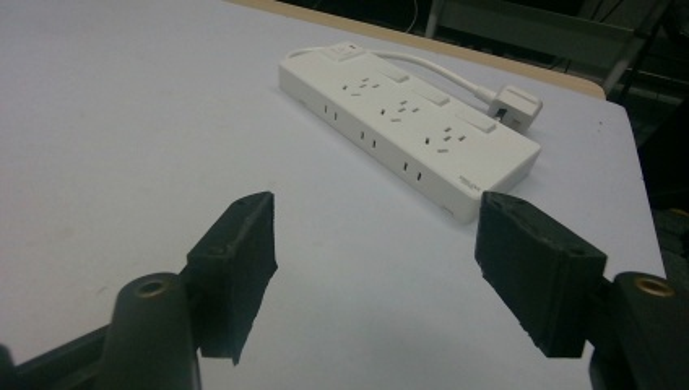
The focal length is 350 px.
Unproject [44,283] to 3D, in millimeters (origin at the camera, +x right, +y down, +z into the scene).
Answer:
(-154, 46, 181)

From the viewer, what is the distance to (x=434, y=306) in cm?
18.8

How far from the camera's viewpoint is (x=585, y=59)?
4.641 feet

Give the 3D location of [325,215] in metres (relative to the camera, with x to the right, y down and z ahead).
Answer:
(-0.012, 0.013, 0.228)

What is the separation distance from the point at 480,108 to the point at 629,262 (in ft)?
0.580

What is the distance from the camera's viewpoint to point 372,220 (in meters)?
0.228

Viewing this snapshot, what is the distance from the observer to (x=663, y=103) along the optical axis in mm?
1858

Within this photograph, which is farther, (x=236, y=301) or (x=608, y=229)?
(x=608, y=229)

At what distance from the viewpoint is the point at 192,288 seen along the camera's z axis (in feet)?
0.226

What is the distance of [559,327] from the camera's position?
0.070 metres

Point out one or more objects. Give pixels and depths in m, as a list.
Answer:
- plug (517,106): 0.283 m
- power strip (407,125): 0.261 m

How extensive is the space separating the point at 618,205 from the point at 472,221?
0.119 meters

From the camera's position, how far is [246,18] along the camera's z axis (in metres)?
0.452

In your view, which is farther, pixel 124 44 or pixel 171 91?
pixel 124 44

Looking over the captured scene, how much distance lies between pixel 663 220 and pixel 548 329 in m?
1.533

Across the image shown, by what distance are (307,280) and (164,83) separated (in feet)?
0.822

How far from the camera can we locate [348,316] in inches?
7.11

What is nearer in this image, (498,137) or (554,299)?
(554,299)
